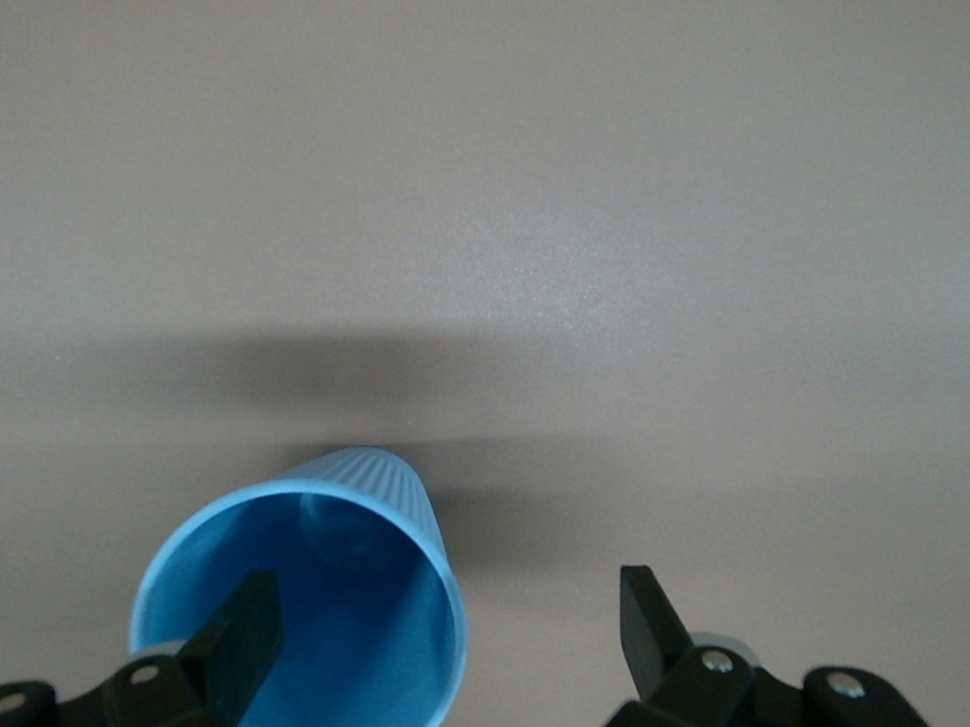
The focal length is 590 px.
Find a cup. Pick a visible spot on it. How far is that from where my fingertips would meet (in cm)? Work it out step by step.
Where the fingertips would meet: at (450, 579), depth ≈ 16.4 cm
Cup: at (344, 526), depth ≈ 24.1 cm
Forward = object depth - fingertip depth = 24.1 - 16.4 = 7.7 cm
Right of the fingertips ≈ -4.8 cm
Down from the fingertips ≈ 0.6 cm
Straight-line distance = √(forward² + right² + down²) = √(7.7² + (-4.8)² + 0.6²) = 9.1 cm
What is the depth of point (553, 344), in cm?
24.3
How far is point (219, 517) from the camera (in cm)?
15.7
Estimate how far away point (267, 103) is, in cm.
22.8
